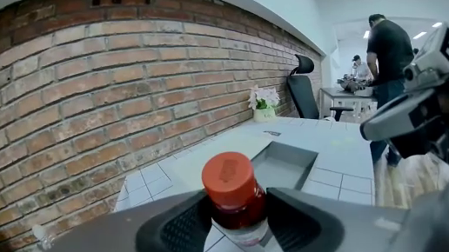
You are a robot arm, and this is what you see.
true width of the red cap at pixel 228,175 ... 2.6 cm
